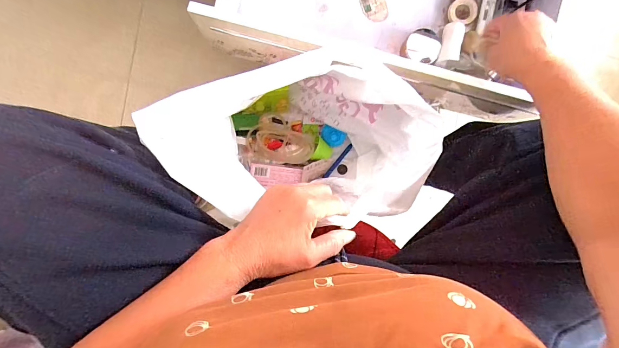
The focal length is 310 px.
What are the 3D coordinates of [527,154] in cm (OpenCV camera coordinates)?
(27.2, -2.4, 38.7)

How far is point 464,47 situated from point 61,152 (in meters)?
0.61

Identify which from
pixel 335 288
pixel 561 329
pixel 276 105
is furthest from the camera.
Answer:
pixel 276 105

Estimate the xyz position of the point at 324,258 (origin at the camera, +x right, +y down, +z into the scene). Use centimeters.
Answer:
(1.5, 8.4, 30.7)

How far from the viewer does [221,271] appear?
0.915ft

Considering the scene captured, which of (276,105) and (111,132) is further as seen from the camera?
(276,105)

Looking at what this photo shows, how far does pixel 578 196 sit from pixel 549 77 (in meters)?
0.13

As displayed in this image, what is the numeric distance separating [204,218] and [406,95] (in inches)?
12.58

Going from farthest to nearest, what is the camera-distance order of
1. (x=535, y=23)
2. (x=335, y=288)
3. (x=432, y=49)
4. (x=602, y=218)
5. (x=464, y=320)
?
1. (x=432, y=49)
2. (x=535, y=23)
3. (x=602, y=218)
4. (x=335, y=288)
5. (x=464, y=320)

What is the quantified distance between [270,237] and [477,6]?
58.2 centimetres

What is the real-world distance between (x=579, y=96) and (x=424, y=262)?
23.4cm

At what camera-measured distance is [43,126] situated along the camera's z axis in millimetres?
268

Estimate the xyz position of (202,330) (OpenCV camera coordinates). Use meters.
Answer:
(-0.068, 0.100, 0.197)

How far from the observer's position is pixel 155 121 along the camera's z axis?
381 mm

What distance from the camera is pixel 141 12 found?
72.4 cm

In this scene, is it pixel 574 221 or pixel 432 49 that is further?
pixel 432 49

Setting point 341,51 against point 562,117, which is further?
point 341,51

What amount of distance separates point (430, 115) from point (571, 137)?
6.85 inches

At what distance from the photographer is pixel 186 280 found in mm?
281

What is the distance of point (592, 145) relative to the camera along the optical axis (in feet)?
0.93

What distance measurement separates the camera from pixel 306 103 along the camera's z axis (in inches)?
27.28

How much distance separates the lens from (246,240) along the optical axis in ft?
0.96

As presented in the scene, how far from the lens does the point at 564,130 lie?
309mm
